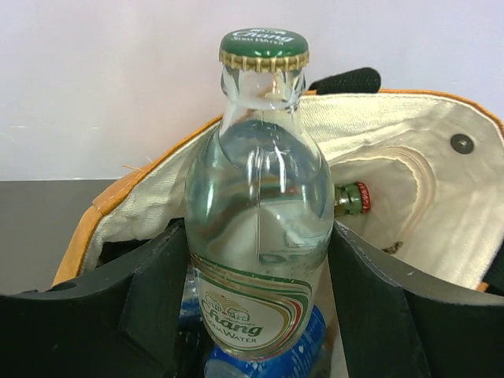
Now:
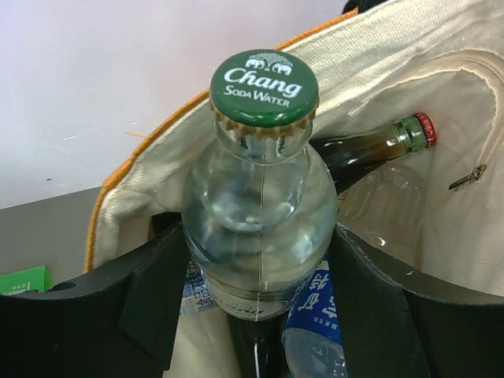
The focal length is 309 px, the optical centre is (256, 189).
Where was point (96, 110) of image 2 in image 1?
[62, 105]
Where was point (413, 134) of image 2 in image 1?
[352, 199]
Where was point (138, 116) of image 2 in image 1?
[104, 121]
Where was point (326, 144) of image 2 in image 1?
hidden
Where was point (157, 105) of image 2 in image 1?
[127, 115]
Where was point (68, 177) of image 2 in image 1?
[8, 161]
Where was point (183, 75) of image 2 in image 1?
[160, 95]
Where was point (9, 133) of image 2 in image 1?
out of view
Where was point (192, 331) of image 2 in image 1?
hidden
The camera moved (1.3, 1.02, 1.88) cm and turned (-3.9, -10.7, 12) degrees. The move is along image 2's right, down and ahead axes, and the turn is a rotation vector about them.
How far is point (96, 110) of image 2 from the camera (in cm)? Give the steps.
In image 1: (62, 105)
Lens distortion: small
Corrected for the turn = (62, 105) rotated by (3.9, 10.7, -12) degrees = (118, 125)
Disparity in x = 118 - 96 = 22 px
Pixels from centre = 118 - 256 = -138 px
Depth = (focal length · move right - pixels from centre · move ahead) / disparity = (309 · 1.3 - (-138) · 1.88) / 22 = (401.7 - (-259.44)) / 22 = 661.14 / 22 = 30.1 cm
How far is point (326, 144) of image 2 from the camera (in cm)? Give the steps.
In image 1: hidden, so can't triangulate
Estimated depth ≈ 22.5 cm
